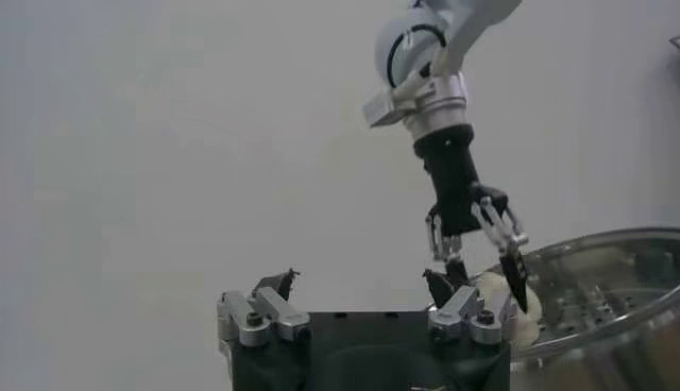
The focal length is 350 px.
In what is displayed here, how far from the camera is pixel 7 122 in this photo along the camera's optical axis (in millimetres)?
648

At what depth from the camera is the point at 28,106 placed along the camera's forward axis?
2.150 ft

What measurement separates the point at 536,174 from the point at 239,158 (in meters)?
0.64

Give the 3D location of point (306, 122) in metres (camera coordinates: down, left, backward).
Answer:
(-0.153, 0.073, -0.724)

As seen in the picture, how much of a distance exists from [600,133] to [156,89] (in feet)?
3.20

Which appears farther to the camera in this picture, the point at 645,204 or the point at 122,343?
the point at 645,204

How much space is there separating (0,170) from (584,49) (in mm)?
1265

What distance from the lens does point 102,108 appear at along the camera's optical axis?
675 millimetres

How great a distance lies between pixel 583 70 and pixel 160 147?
960mm

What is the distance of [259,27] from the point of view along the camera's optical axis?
2.394 feet

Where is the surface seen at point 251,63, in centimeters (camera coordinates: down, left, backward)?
(-27.7, 18.7, -72.2)

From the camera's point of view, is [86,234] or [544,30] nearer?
[86,234]

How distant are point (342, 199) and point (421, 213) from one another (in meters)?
0.17

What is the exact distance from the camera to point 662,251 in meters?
0.37

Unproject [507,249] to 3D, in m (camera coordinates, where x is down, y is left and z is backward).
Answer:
(0.046, -0.147, -0.310)

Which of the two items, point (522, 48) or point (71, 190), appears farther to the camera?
point (522, 48)

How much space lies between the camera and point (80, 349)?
25.18 inches

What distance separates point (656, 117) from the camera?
0.82 meters

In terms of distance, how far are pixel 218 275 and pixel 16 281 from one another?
36.0 centimetres

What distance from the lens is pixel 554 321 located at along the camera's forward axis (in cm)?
43.8

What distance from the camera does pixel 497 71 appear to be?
0.79 metres
